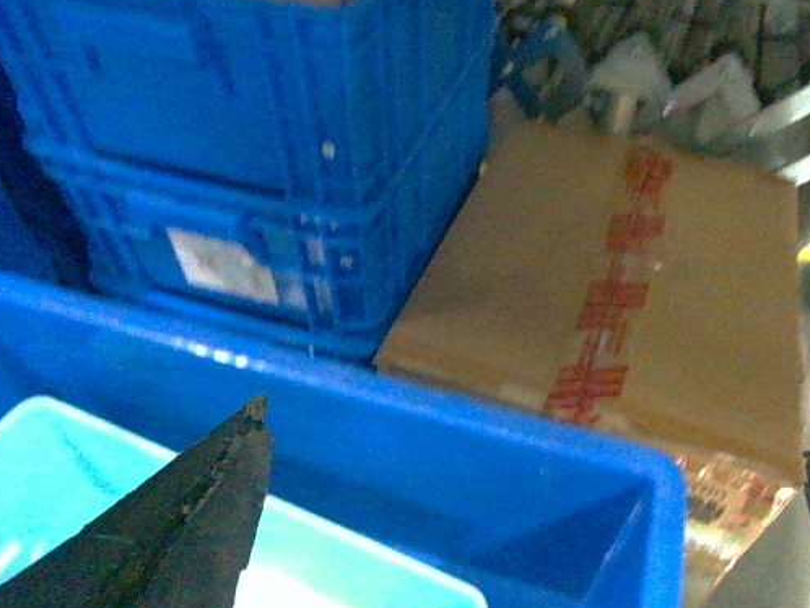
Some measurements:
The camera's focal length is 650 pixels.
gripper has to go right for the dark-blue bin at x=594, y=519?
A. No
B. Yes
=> B
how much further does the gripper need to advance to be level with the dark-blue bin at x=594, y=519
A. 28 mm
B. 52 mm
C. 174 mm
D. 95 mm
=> C
